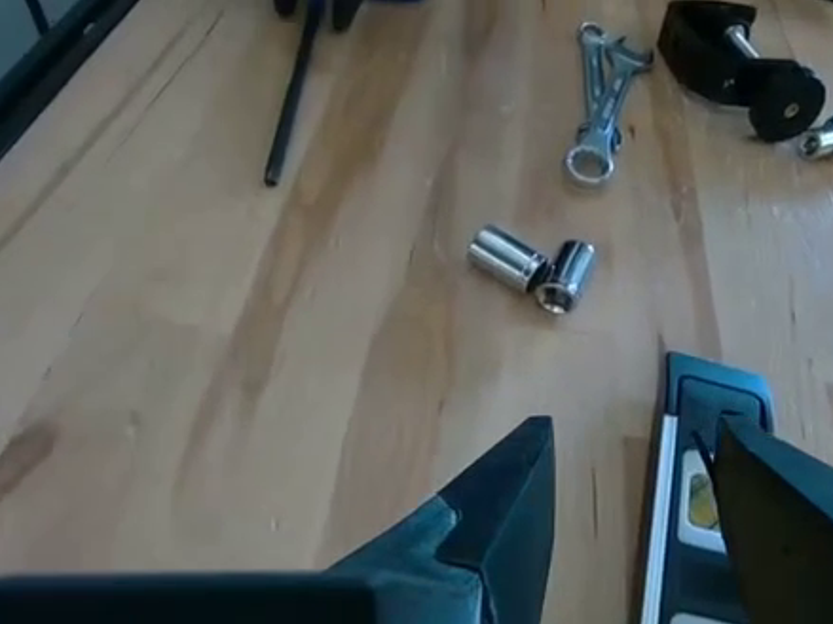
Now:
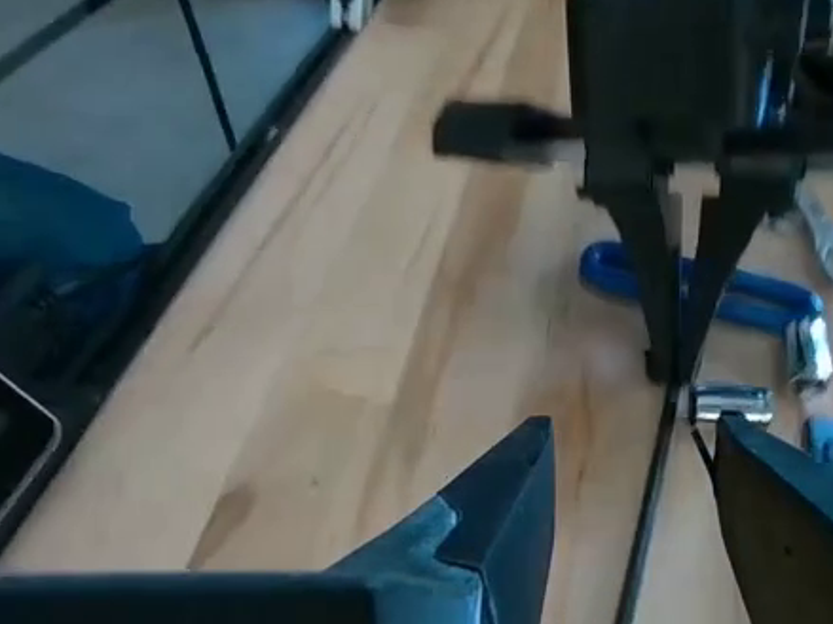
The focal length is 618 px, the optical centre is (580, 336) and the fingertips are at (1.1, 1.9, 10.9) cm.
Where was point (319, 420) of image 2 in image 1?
[142, 351]
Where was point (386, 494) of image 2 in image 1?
[221, 430]
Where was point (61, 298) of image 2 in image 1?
out of view
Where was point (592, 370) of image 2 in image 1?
[458, 301]
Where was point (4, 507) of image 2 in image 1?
out of view
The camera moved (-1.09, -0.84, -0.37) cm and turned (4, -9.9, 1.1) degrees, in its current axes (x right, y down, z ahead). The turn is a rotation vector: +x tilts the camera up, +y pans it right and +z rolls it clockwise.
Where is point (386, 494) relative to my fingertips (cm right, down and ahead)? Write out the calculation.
In image 1: (221, 430)
Lens distortion: small, but the parallax is too slight for a reliable depth
Estimated depth ≈ 20.0 cm
Right of the camera = (x - centre x) · depth / focal length = (386 - 580) · 20.0 / 618 = -6.3 cm
Down from the camera = (y - centre y) · depth / focal length = (494 - 336) · 20.0 / 618 = 5.1 cm
Offset = (right, down, depth) - fingertips = (-6.3, 5.1, 20.0) - (1.1, 1.9, 10.9) = (-7.4, 3.2, 9.1) cm
Between the fingers? no
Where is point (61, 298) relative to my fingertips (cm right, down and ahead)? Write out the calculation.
In image 1: out of view, so can't triangulate
Estimated depth ≈ 20.7 cm
Right of the camera ≈ -17.7 cm
Down from the camera ≈ -1.3 cm
Offset = (right, down, depth) - fingertips = (-17.7, -1.3, 20.7) - (1.1, 1.9, 10.9) = (-18.8, -3.2, 9.8) cm
Between the fingers? no
